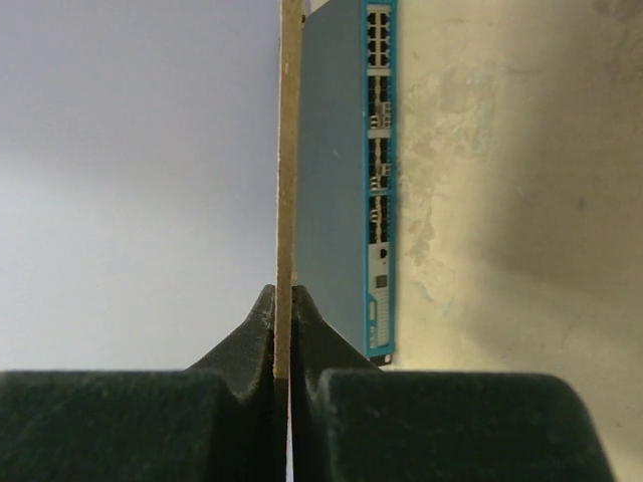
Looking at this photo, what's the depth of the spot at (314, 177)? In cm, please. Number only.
64.3
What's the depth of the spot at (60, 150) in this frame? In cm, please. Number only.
63.9
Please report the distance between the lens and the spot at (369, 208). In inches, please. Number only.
20.5
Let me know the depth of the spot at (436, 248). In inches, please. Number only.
18.4
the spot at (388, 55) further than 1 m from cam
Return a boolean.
False
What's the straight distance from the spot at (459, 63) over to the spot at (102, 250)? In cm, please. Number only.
58.1
